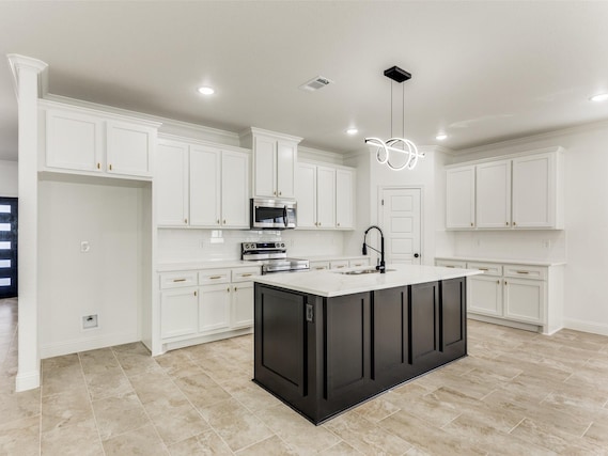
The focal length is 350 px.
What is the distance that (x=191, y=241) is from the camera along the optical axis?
453 cm

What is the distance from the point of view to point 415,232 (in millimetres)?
5838

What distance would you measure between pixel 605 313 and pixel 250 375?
181 inches

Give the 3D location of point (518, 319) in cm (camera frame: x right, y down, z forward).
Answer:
(288, 124, 482)

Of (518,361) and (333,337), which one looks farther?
(518,361)

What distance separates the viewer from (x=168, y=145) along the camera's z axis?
13.2 feet

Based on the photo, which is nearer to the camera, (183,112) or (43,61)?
(43,61)

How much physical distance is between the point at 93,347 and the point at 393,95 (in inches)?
168

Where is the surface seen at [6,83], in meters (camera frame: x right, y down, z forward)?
(-2.86, -1.39, 3.26)

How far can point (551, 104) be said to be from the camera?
397 cm

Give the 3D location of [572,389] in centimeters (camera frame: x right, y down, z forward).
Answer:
(225, 136, 303)

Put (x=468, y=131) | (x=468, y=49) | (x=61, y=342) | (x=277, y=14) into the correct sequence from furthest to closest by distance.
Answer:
(x=468, y=131)
(x=61, y=342)
(x=468, y=49)
(x=277, y=14)

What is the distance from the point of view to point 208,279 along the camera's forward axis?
4064 mm

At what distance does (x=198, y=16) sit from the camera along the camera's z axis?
90.8 inches

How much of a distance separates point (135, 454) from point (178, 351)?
1.80 metres

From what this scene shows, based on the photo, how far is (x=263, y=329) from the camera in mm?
2992

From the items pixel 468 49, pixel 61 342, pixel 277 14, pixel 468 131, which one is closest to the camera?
pixel 277 14

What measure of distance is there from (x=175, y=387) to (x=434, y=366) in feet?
7.80

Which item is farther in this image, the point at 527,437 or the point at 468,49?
the point at 468,49

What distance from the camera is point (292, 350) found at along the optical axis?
2.65 m

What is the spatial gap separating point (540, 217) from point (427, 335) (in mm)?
2864

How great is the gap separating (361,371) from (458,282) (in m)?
1.63

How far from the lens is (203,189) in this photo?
14.2 feet
